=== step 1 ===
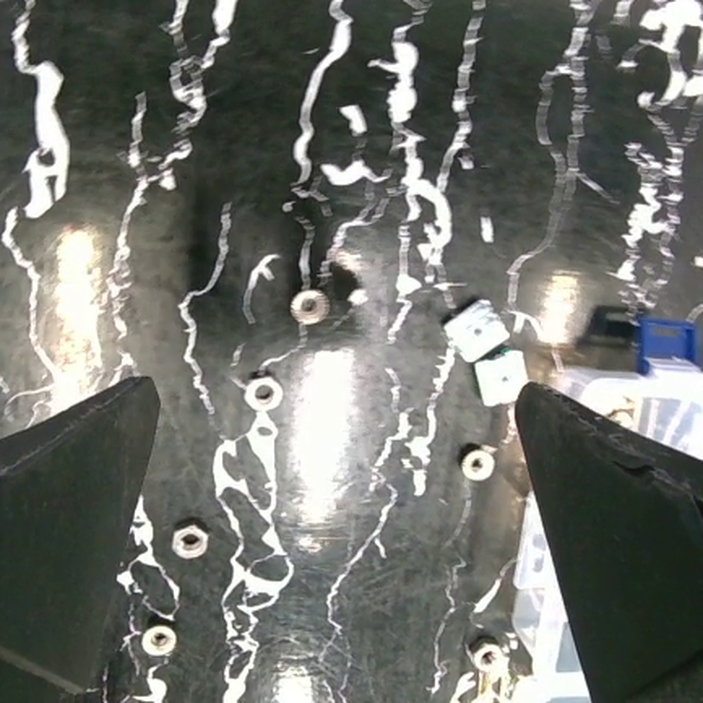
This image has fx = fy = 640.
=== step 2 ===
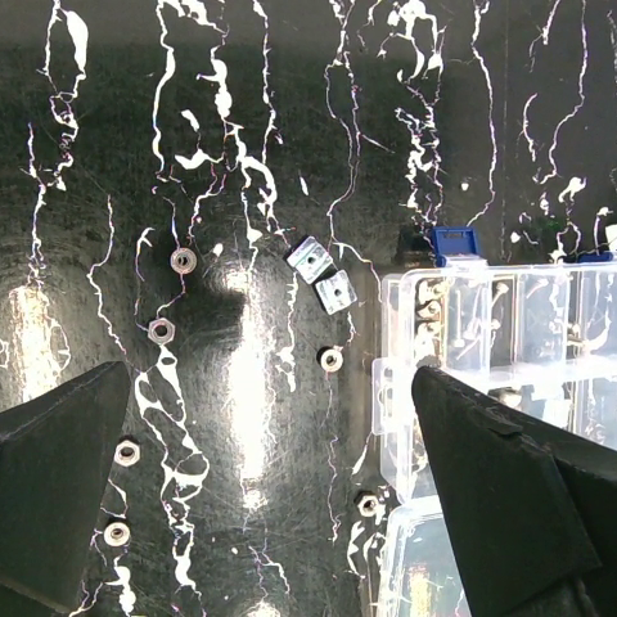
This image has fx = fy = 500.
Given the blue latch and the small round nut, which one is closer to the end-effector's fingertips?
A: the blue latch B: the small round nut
B
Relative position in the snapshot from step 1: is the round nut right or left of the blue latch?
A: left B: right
A
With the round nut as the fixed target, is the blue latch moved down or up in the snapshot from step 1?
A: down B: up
A
